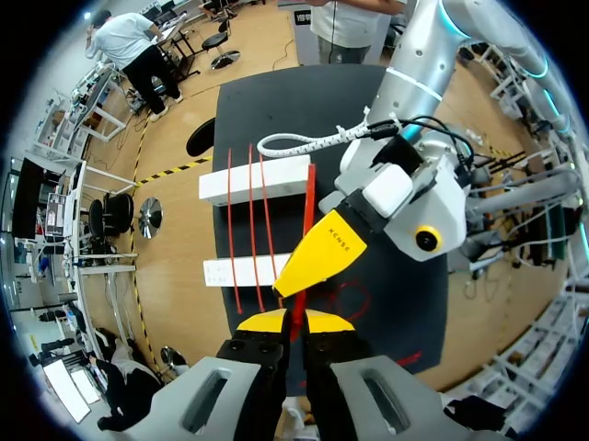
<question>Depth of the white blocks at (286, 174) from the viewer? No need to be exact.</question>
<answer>about 42 cm</answer>
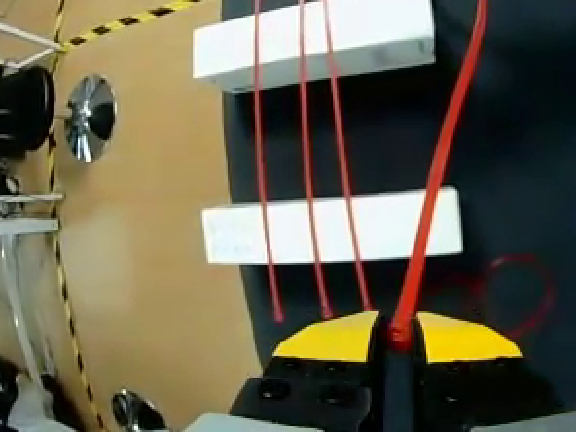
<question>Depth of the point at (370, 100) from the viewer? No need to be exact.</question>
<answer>about 50 cm</answer>
